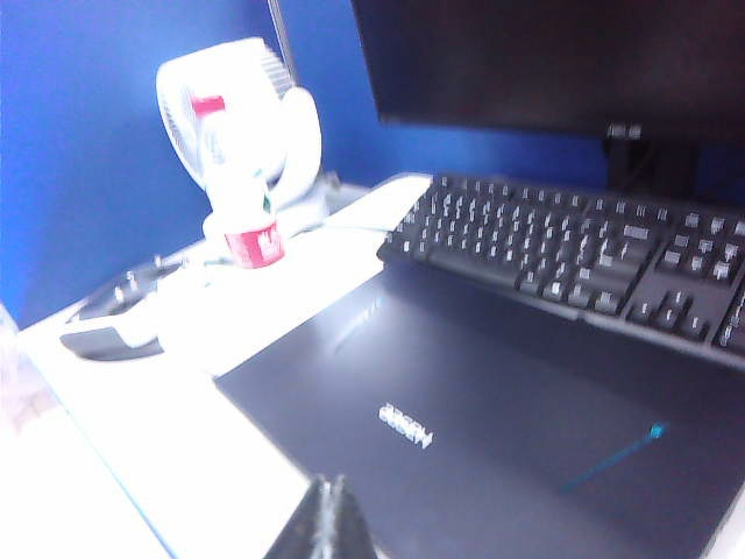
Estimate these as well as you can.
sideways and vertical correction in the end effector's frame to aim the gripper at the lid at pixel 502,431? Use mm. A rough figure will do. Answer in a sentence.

The alignment correction needed for the lid at pixel 502,431 in the end effector's frame is 87 millimeters right and 191 millimeters down.

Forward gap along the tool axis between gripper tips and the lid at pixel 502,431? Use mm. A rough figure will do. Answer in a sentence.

Counting only the direction the gripper points, the lid at pixel 502,431 is ahead of the jaw tips by 188 millimeters.

